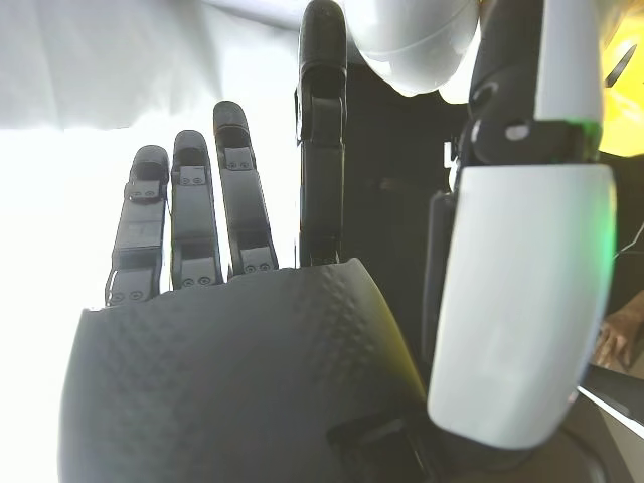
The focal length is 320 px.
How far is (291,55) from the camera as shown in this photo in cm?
39.6
